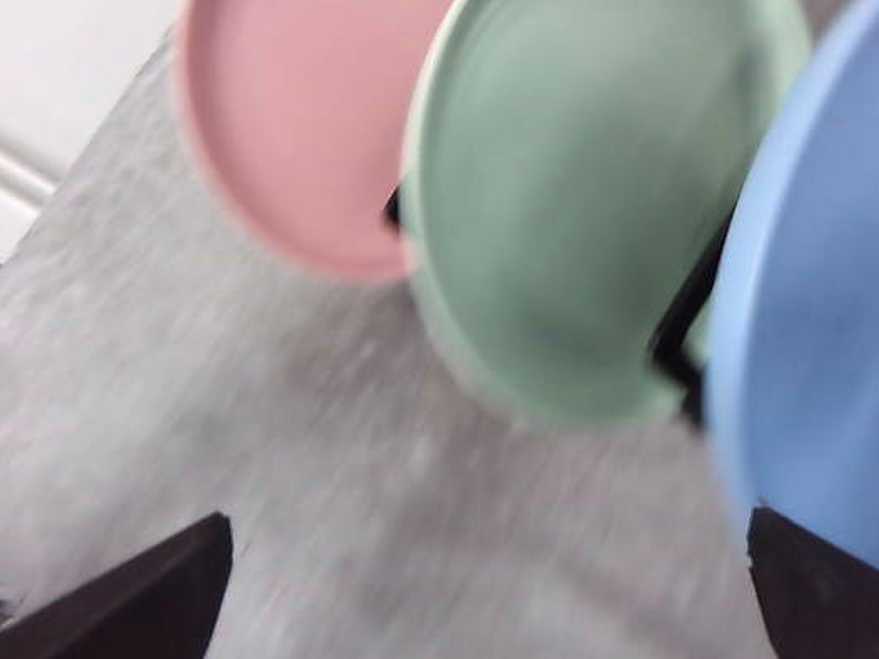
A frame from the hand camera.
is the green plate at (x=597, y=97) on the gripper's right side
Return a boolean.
true

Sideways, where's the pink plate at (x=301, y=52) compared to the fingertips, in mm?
Taken left-right from the claw, the pink plate at (x=301, y=52) is located 97 millimetres to the left.

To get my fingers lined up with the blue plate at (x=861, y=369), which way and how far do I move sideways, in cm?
The left-right offset of the blue plate at (x=861, y=369) with respect to the end effector is 11.7 centimetres to the right.

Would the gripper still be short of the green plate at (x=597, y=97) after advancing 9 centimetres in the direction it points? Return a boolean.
true

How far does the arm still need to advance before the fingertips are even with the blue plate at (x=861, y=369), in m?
The fingertips would draw even with the blue plate at (x=861, y=369) after a forward move of 0.117 metres.

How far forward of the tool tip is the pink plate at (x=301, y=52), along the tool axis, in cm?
The gripper's remaining advance to be level with the pink plate at (x=301, y=52) is 31.2 centimetres.

